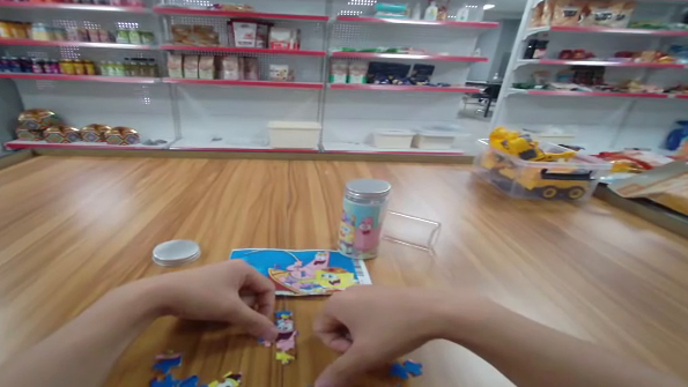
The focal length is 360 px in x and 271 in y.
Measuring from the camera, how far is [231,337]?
0.321 meters

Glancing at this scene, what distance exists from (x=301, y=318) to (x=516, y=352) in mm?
185

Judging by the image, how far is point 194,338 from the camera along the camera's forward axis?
317mm

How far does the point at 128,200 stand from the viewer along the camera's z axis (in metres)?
0.589

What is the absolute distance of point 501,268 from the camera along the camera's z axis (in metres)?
0.468

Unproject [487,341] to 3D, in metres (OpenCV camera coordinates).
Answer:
(0.090, 0.123, 0.247)

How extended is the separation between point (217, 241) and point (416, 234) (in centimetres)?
28.4

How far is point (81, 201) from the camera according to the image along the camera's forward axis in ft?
1.884

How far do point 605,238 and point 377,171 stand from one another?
428 millimetres

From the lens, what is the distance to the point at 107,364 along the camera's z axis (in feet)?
0.769

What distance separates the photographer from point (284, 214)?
57.3cm

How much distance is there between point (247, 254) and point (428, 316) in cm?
25.9

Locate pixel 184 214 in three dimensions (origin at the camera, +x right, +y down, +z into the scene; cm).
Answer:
(-25.2, 4.2, 55.4)

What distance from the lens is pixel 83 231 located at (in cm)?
48.1

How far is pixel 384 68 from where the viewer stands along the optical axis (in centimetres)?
268.1

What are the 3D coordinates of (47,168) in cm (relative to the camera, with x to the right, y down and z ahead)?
(-63.3, -7.2, 71.3)
